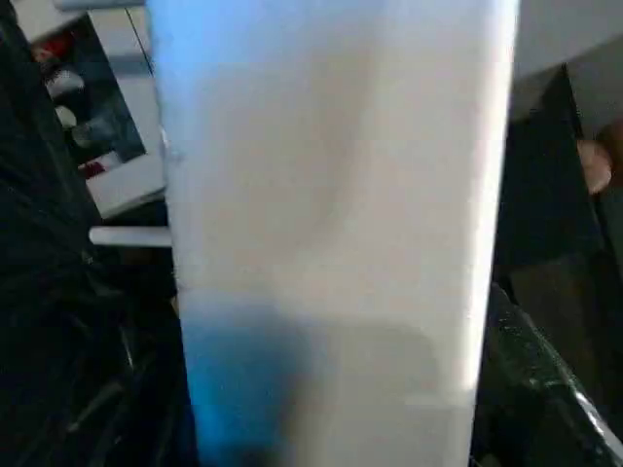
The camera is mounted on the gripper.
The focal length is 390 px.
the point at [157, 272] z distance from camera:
64.8 cm
